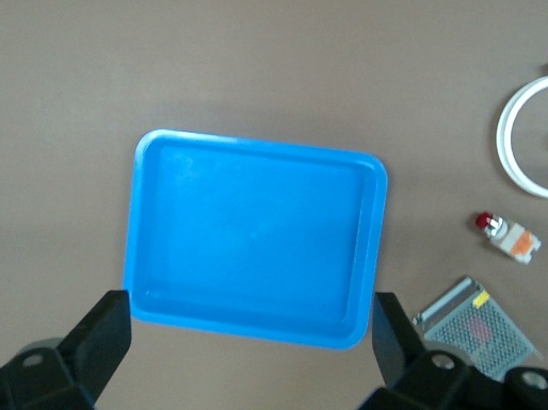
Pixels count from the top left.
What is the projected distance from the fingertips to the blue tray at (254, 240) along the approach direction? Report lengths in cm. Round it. 40
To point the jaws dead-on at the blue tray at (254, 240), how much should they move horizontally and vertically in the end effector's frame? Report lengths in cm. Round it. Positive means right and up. (-2, -9)
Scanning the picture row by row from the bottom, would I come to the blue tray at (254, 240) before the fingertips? no
